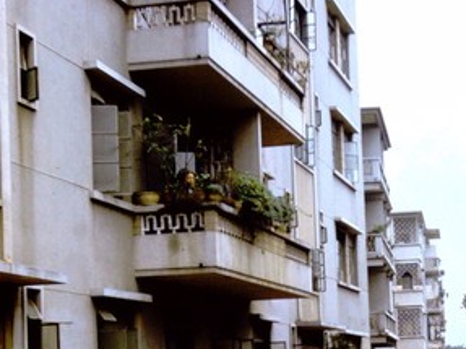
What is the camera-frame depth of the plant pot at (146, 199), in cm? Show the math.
Opposite edges: (132, 198), (160, 198)
Real size across the line of sight ≈ 39.1 cm
Size in pixels = 160 - 132 = 28 px
Focal length ≈ 1130 px
Depth = focal length * real size / size in pixels = 1130 * 39.1 / 28 = 1578.0 cm
